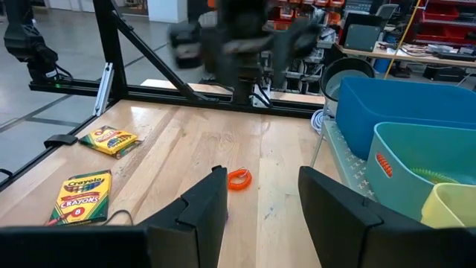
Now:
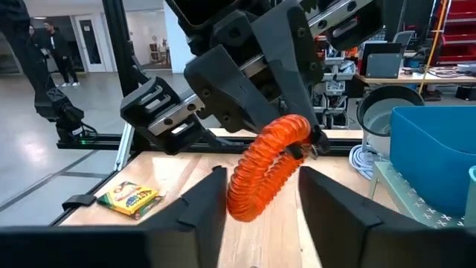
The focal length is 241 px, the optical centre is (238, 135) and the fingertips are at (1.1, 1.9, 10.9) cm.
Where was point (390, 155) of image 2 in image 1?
[336, 116]
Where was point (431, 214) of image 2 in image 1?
[355, 166]
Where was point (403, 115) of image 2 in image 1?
[348, 84]
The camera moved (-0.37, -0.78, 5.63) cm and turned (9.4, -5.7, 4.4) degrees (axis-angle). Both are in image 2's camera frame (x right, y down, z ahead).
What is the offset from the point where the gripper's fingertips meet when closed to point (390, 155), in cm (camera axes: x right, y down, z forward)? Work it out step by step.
In image 1: (336, 116)
Lens distortion: small, but the parallax is too slight for a reliable depth
Depth by eye: about 29.8 cm
Right of the camera: about 19.0 cm
Down from the camera: about 2.5 cm
From the fingertips = (right, down, depth) - fingertips = (19.0, 2.5, 29.8) - (1.1, 1.9, 10.9) = (17.9, 0.6, 18.9) cm
If I closed now, would that point be between the fingertips? no
